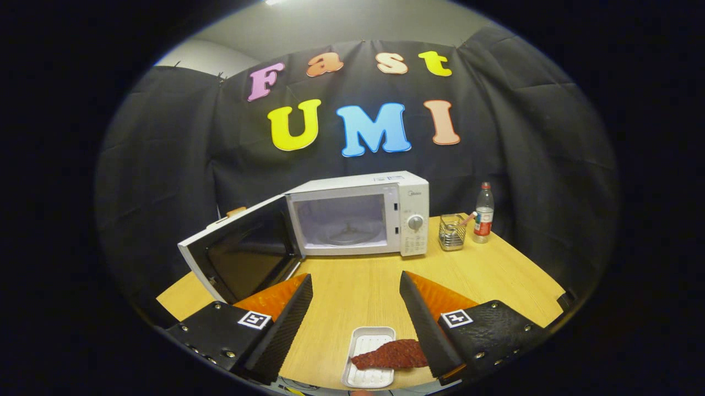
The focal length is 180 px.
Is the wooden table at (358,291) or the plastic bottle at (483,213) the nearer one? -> the wooden table
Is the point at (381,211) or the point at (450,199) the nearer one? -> the point at (381,211)
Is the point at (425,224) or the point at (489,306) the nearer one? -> the point at (489,306)
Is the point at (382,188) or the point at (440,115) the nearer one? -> the point at (382,188)
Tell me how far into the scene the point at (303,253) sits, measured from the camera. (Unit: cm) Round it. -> roughly 53 cm
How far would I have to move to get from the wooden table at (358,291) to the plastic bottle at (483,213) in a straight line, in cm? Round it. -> roughly 43 cm
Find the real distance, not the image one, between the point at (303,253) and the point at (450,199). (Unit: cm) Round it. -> roughly 74 cm
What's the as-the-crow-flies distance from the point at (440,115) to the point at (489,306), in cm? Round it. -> roughly 97 cm
